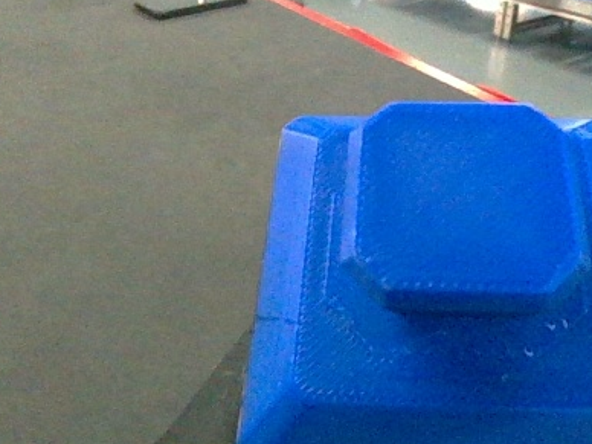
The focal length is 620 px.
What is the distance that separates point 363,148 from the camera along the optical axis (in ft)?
0.216

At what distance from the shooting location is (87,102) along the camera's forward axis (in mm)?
699

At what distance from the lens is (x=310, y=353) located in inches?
2.55

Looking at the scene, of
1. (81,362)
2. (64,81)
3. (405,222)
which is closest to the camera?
(405,222)

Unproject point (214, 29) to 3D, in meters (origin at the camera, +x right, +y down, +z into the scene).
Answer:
(-0.118, -0.283, 0.914)

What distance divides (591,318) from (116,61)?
0.813 metres

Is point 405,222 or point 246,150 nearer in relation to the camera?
point 405,222

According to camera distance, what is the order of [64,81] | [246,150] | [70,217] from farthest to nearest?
[64,81], [246,150], [70,217]

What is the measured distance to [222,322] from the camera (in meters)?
0.405

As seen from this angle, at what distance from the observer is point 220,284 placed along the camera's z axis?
43.5 centimetres

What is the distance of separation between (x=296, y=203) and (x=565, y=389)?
3.6cm

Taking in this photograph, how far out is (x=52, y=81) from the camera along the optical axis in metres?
0.751

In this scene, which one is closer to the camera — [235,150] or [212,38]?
[235,150]

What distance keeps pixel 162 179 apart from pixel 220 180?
5.0cm

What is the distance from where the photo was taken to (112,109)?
0.686 m

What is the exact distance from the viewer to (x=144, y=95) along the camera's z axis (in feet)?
2.356

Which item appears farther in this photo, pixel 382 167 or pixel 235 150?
pixel 235 150

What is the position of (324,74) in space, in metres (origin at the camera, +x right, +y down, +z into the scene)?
(0.036, -0.186, 0.767)

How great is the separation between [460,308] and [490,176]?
0.048 ft

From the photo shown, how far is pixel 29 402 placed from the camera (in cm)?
36.1

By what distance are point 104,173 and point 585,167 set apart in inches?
21.19

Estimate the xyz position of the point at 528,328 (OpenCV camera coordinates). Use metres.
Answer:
(0.025, 0.012, 0.064)

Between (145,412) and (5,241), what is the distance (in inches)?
8.14
